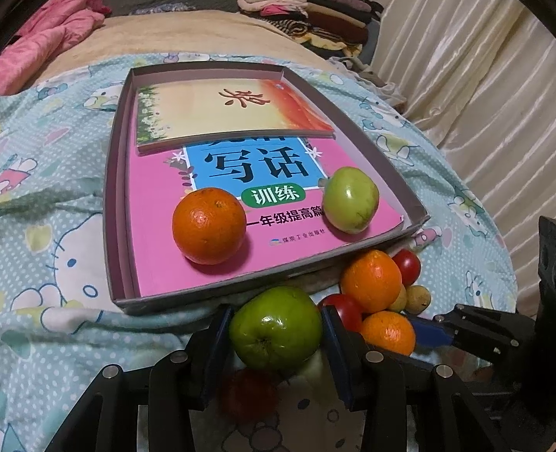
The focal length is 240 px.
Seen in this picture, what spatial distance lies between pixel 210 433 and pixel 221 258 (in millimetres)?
93

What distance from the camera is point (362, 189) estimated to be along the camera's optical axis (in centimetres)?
15.5

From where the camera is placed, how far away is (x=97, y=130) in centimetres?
16.8

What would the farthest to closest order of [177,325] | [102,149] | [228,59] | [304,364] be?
[228,59] → [102,149] → [304,364] → [177,325]

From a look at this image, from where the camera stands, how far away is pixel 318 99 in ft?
0.90

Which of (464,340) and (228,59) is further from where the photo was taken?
(228,59)

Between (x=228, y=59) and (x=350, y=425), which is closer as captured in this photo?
(x=350, y=425)

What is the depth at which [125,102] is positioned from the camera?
17.7cm

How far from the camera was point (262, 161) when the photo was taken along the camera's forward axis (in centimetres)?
19.8

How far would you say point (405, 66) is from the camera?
1219 mm

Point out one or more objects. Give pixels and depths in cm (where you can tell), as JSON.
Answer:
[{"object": "orange", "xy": [209, 226], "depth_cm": 11.0}, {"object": "cartoon-print bedsheet", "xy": [32, 225]}, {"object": "shallow box", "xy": [109, 200], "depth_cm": 11.2}, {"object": "pink book", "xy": [160, 232], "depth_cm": 13.5}, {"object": "green apple", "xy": [275, 327], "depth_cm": 9.2}]

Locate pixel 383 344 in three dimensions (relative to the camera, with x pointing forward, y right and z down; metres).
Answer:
(0.122, 0.064, 0.070)

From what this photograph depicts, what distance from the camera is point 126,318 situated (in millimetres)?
87

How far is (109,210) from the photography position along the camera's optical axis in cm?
10.9

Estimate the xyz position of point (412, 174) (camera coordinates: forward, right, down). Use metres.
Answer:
(0.270, 0.172, -0.069)

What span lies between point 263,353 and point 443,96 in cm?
154.7

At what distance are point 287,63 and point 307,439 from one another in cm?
53.9

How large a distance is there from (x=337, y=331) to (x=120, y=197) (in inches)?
5.95
